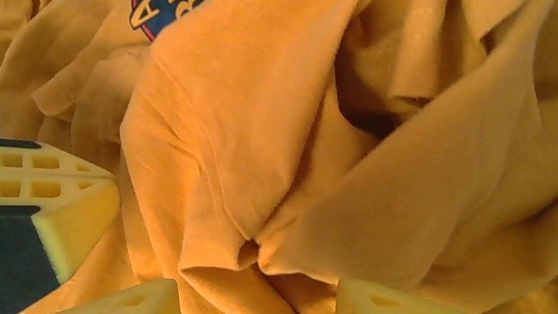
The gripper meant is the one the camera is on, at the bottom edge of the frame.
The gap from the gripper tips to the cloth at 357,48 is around 9 centimeters.
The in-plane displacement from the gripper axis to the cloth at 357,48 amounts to 3 centimeters right and 4 centimeters up.
